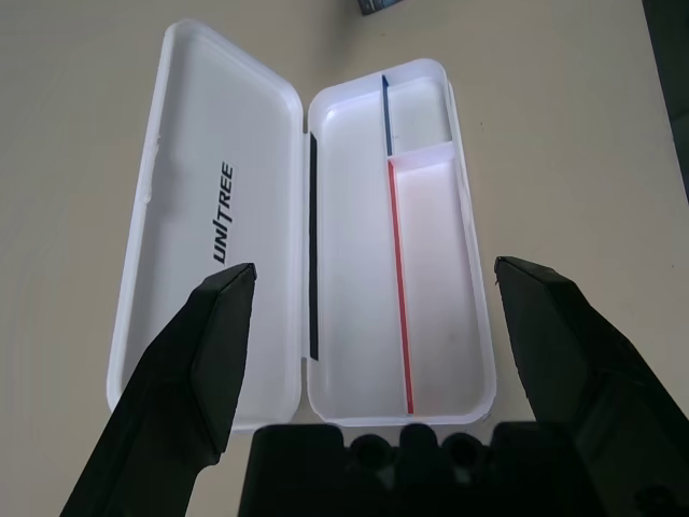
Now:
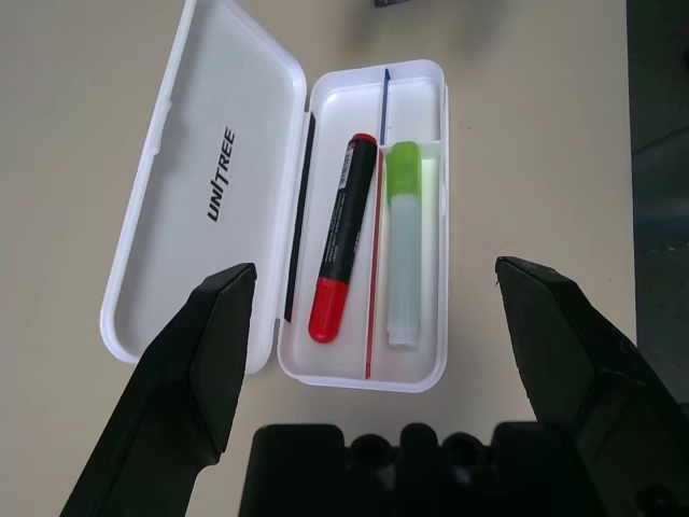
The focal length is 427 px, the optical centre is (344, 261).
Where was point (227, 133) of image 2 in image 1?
[224, 167]
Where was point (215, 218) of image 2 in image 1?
[222, 259]
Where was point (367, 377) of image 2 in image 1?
[410, 412]
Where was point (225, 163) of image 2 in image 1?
[226, 199]
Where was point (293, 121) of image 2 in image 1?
[293, 145]
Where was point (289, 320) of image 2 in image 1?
[316, 358]
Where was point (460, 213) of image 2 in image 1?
[486, 217]
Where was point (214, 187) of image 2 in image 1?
[217, 227]
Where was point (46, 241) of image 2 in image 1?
[60, 304]
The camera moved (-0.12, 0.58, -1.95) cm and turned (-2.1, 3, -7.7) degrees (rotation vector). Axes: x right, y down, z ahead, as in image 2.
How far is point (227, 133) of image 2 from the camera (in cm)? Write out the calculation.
Match in image 1: (224, 167)
Lens distortion: small
Without the rotation = (224, 167) rotated by (2.1, -3, 7.7) degrees = (213, 132)
Shift in x = 213 - 227 = -14 px
Pixels from centre = 213 - 344 = -131 px
Depth = (focal length * move right - pixels from centre * move ahead) / shift = (427 * (-0.12) - (-131) * (-1.95)) / (-14) = (-51.24 - 255.45) / (-14) = -306.69 / (-14) = 21.9 cm
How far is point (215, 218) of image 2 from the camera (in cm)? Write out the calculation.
Match in image 1: (222, 259)
Lens distortion: small
Without the rotation = (222, 259) rotated by (2.1, -3, 7.7) degrees = (200, 225)
Shift in x = 200 - 215 = -15 px
Pixels from centre = 200 - 344 = -144 px
Depth = (focal length * move right - pixels from centre * move ahead) / shift = (427 * (-0.12) - (-144) * (-1.95)) / (-15) = (-51.24 - 280.8) / (-15) = -332.04 / (-15) = 22.1 cm
